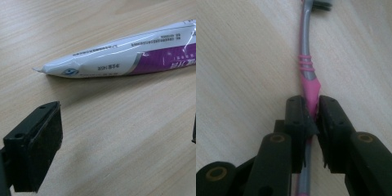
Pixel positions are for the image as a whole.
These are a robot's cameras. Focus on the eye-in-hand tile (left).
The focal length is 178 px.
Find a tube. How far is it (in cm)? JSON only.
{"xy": [157, 48], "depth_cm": 14.1}
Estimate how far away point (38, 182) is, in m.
0.069
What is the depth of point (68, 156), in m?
0.120
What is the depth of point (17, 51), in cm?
17.0
